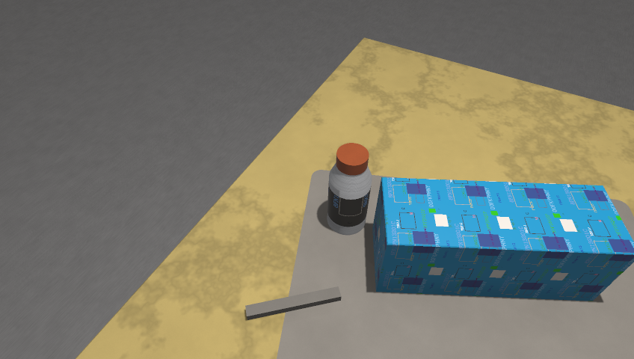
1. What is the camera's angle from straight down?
42 deg.
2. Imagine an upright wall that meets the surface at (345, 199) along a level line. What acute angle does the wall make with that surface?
0 deg.
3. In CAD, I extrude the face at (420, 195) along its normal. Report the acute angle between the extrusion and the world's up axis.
0 deg.
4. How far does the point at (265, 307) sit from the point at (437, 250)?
16.2 cm.
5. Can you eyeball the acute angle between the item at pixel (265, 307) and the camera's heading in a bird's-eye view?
77 deg.
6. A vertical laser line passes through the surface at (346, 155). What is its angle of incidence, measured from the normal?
0 deg.
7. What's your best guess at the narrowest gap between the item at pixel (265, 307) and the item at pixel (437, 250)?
3.5 cm.
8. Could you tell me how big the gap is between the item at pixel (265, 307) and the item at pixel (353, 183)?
6.5 cm.
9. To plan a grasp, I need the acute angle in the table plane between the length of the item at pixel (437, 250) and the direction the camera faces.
88 deg.
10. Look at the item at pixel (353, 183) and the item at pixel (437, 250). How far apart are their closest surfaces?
0.9 cm.
